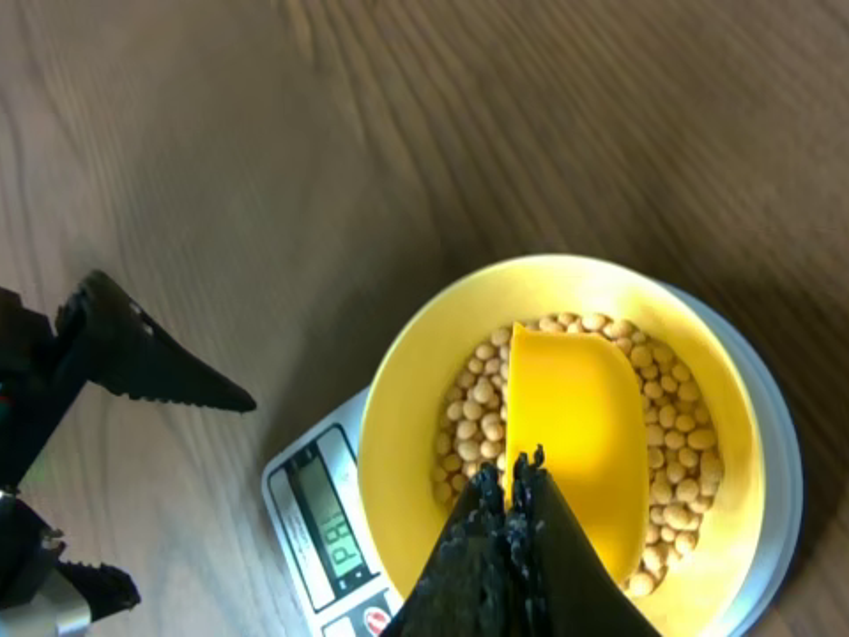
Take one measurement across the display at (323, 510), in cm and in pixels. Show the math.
Actual size ≈ 5.2 cm
Endpoints: (306, 466), (349, 572)
Size in the image = √((349 - 306)² + (572 - 466)²) = 114 px
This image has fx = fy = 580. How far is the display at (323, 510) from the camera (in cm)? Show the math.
Distance = focal length × actual size / size in the image = 580 × 5.2 / 114 = 26.5 cm
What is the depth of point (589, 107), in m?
0.274
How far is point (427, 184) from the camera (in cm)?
30.0
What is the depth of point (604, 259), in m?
0.257
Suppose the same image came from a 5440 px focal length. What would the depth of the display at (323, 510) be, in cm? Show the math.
Distance = focal length × actual size / size in the image = 5440 × 5.2 / 114 = 248.1 cm
